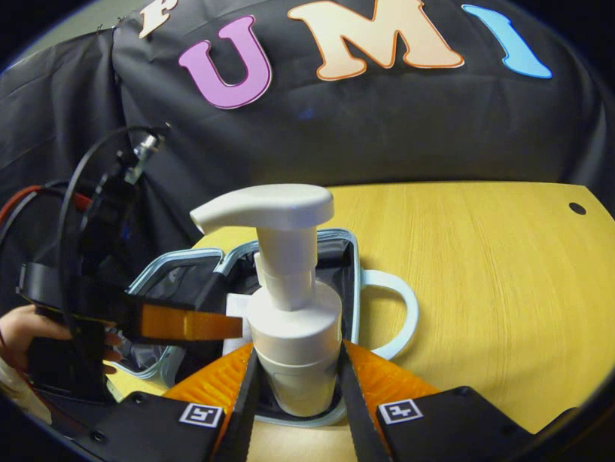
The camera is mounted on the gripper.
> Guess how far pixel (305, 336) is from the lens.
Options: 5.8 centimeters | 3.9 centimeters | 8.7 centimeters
8.7 centimeters
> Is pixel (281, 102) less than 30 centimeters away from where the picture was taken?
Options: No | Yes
No
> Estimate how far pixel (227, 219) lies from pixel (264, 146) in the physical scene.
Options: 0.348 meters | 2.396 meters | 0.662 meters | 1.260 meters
0.662 meters
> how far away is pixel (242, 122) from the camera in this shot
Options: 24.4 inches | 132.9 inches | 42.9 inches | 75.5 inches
24.4 inches
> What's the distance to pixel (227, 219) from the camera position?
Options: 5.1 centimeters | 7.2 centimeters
7.2 centimeters
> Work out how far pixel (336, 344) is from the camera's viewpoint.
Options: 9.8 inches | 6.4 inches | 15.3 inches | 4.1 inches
4.1 inches
